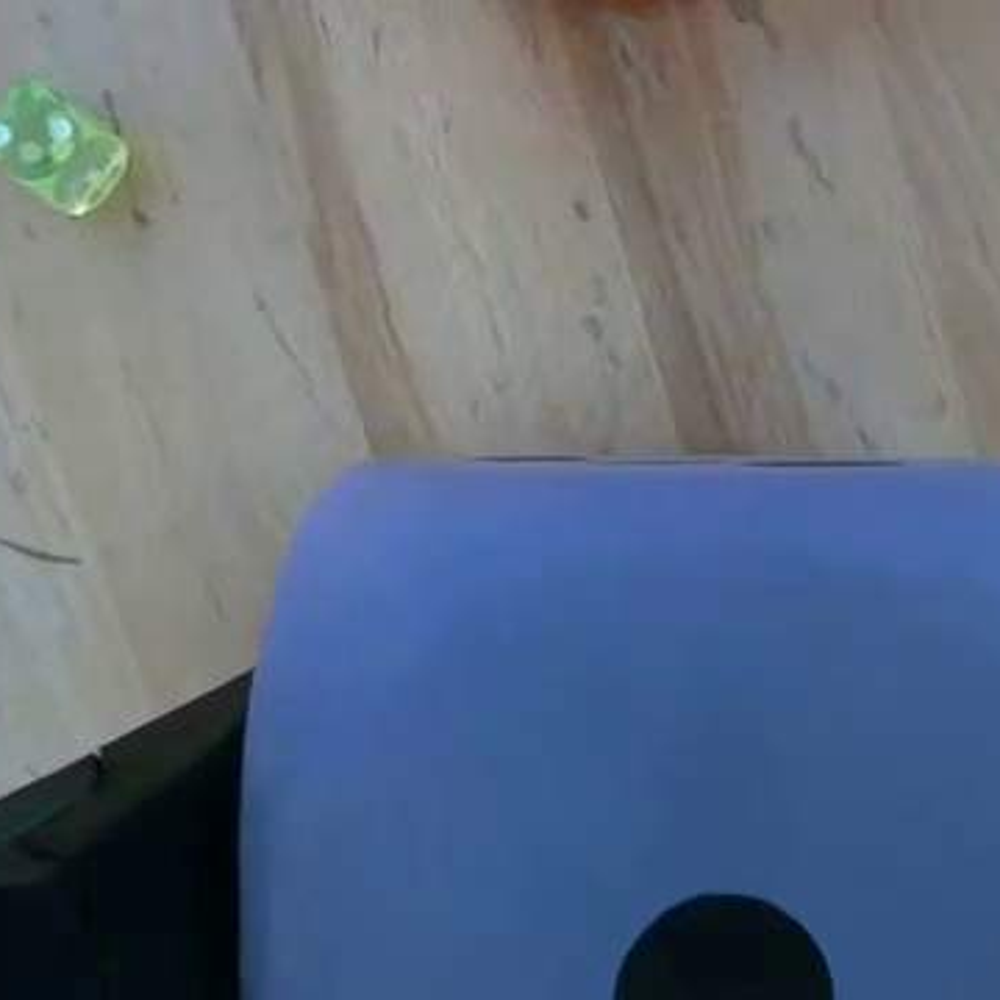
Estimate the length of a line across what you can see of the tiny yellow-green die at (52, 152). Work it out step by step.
Actual size ≈ 1.0 cm
Edges: (27, 191), (81, 110)
Apparent size = √((81 - 27)² + (191 - 110)²) = 97 px
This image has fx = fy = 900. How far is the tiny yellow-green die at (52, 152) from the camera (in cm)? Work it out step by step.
Distance = focal length × actual size / apparent size = 900 × 1.0 / 97 = 9.3 cm
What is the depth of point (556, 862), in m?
0.064
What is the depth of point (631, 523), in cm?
7.1
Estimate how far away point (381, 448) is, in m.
0.105
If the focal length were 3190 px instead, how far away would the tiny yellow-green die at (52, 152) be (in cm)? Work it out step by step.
Distance = focal length × actual size / apparent size = 3190 × 1.0 / 97 = 32.9 cm
